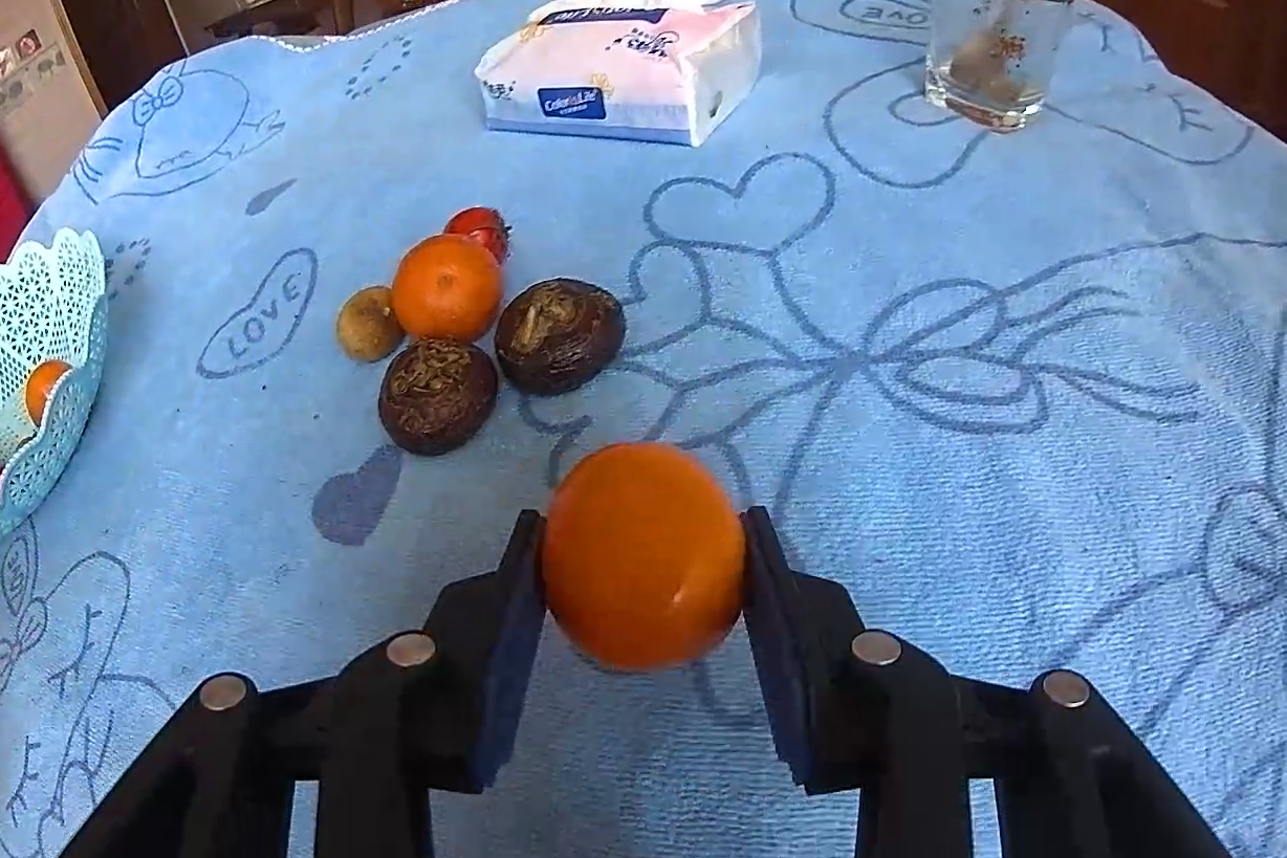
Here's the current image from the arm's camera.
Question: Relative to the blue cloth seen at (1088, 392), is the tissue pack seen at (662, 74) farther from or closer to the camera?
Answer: farther

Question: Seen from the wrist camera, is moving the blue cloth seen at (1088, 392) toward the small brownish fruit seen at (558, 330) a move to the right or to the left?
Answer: left

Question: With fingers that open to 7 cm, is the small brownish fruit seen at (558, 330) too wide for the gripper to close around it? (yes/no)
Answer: No

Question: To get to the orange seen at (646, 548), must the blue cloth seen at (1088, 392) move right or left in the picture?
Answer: left

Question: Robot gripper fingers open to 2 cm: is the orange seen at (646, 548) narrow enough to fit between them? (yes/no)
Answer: No

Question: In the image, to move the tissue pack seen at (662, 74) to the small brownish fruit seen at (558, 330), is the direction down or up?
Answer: down

